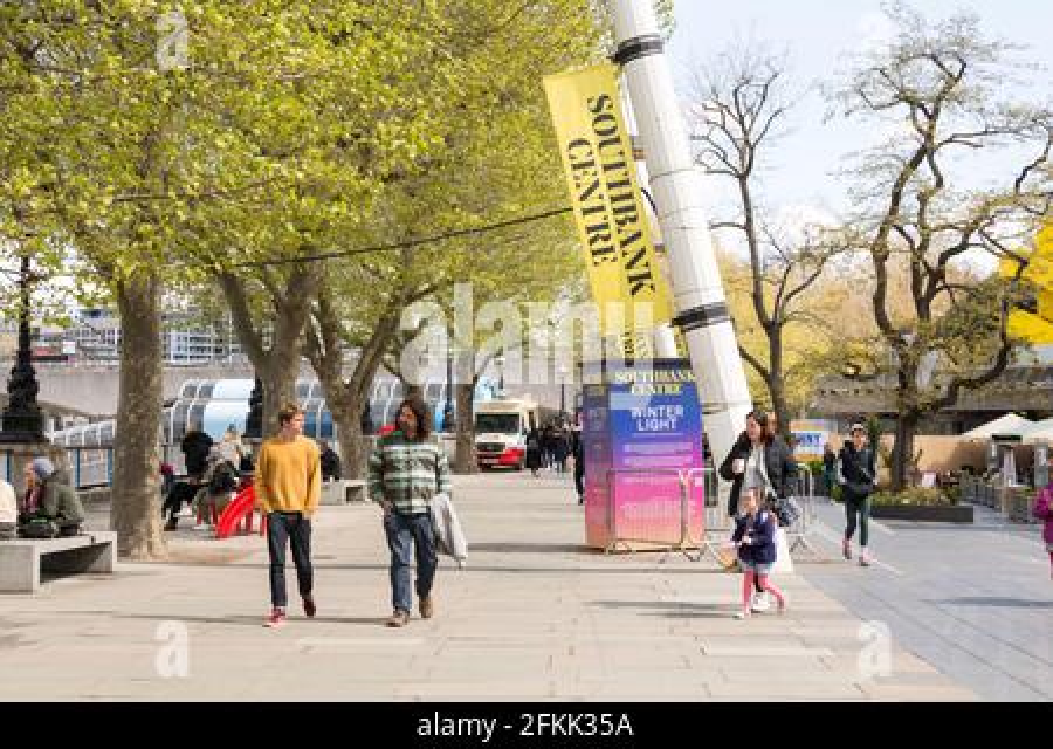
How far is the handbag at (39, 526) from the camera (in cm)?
1552.3
